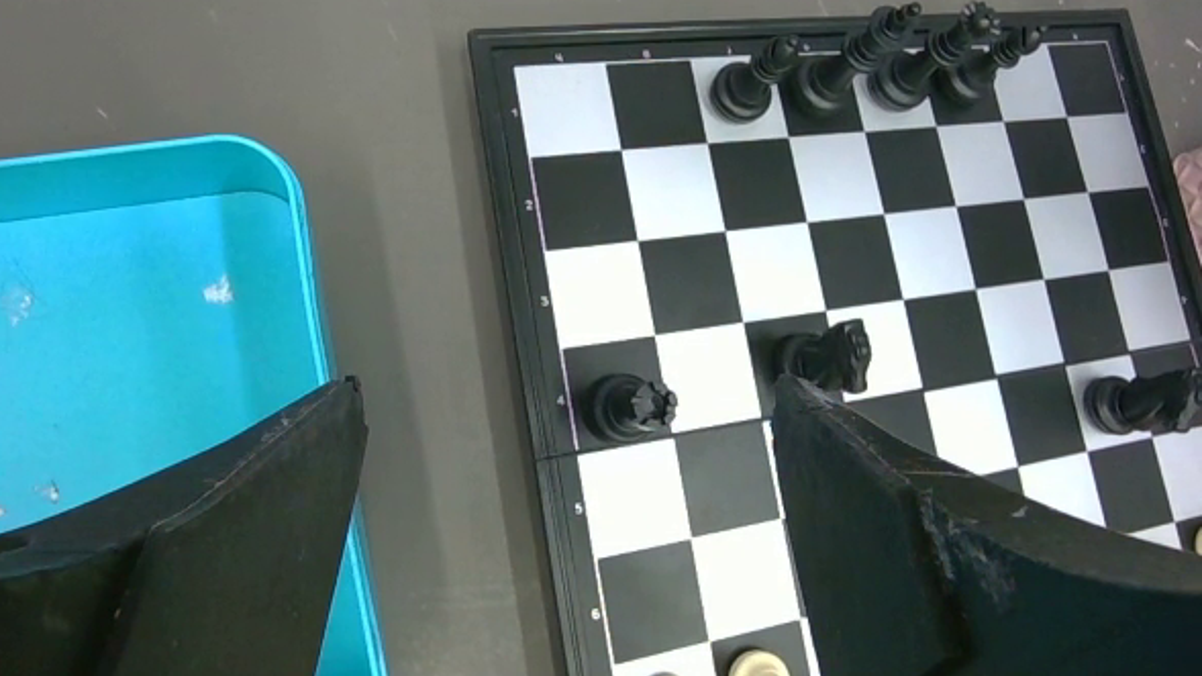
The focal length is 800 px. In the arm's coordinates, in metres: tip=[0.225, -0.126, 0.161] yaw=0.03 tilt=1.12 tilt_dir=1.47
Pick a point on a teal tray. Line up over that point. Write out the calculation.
Teal tray: pixel (107, 307)
Where the gripper would land: (467, 440)
Gap right in the picture ≈ -0.123 m
Gap up in the picture ≈ 0.042 m
Picture right, in the arm's axes = (cos(yaw), sin(yaw)) = (cos(0.03), sin(0.03)) = (1.000, 0.030)
Picture up, in the arm's axes = (-sin(yaw), cos(yaw)) = (-0.030, 1.000)
Move = gap right × picture right + gap up × picture up = -0.123 × (1.000, 0.030) + 0.042 × (-0.030, 1.000) = (-0.124, 0.038) m
Target = tip + move = (0.225, -0.126) + (-0.124, 0.038) = (0.101, -0.088) m
Distance to move = √((-0.124)² + 0.038²) = 0.130 m
Lined up before moving (within 0.02 m)? 0.130 ≥ 0.02, so no
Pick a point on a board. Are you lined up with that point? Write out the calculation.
Board: pixel (1000, 235)
Where the gripper would land: (467, 440)
Gap right in the picture ≈ 0.220 m
Gap up in the picture ≈ 0.085 m
Picture right, in the arm's axes = (cos(yaw), sin(yaw)) = (cos(0.03), sin(0.03)) = (1.000, 0.030)
Picture up, in the arm's axes = (-sin(yaw), cos(yaw)) = (-0.030, 1.000)
Move = gap right × picture right + gap up × picture up = 0.220 × (1.000, 0.030) + 0.085 × (-0.030, 1.000) = (0.217, 0.092) m
Target = tip + move = (0.225, -0.126) + (0.217, 0.092) = (0.442, -0.034) m
Distance to move = √(0.217² + 0.092²) = 0.236 m
Lined up (within 0.02 m)? 0.236 ≥ 0.02, so no
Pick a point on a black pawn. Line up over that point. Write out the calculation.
Black pawn: pixel (741, 86)
Where the gripper would land: (467, 440)
Gap right in the picture ≈ 0.096 m
Gap up in the picture ≈ 0.131 m
Picture right, in the arm's axes = (cos(yaw), sin(yaw)) = (cos(0.03), sin(0.03)) = (1.000, 0.030)
Picture up, in the arm's axes = (-sin(yaw), cos(yaw)) = (-0.030, 1.000)
Move = gap right × picture right + gap up × picture up = 0.096 × (1.000, 0.030) + 0.131 × (-0.030, 1.000) = (0.092, 0.134) m
Target = tip + move = (0.225, -0.126) + (0.092, 0.134) = (0.317, 0.008) m
Distance to move = √(0.092² + 0.134²) = 0.163 m
Lined up before moving (within 0.02 m)? 0.163 ≥ 0.02, so no
